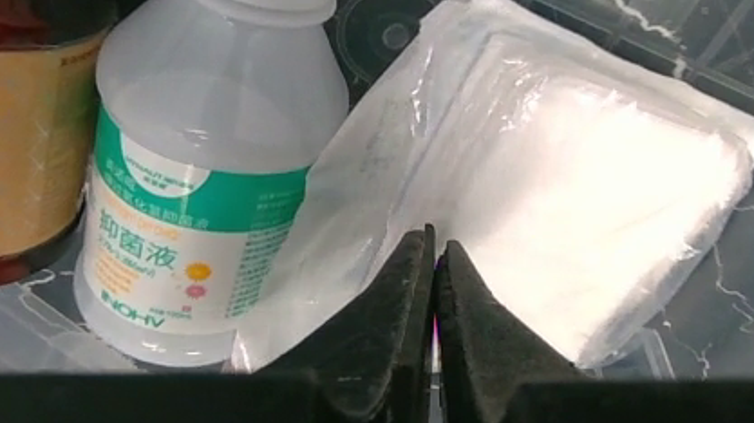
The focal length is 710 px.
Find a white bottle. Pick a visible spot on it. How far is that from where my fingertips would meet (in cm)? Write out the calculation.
Where the fingertips would meet: pixel (434, 247), depth: about 14.9 cm
White bottle: pixel (221, 80), depth: about 11.8 cm
Ahead = object depth - fingertip depth = 11.8 - 14.9 = -3.1 cm
Right of the fingertips: about -3.5 cm
Down from the fingertips: about -3.2 cm
Distance = sqrt(ahead^2 + right^2 + down^2) = sqrt((-3.1)^2 + (-3.5)^2 + (-3.2)^2) = 5.7 cm
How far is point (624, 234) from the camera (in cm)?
17.7
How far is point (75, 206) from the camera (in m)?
0.148
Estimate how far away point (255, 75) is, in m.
0.119
